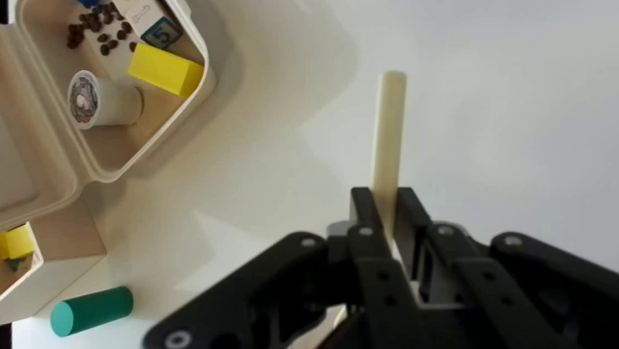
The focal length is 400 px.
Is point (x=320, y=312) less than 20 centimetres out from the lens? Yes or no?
yes
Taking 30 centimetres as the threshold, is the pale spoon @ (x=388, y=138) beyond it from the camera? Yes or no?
no
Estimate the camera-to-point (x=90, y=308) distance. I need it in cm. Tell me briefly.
From where the picture was taken, point (x=90, y=308) is about 33.4 centimetres away.
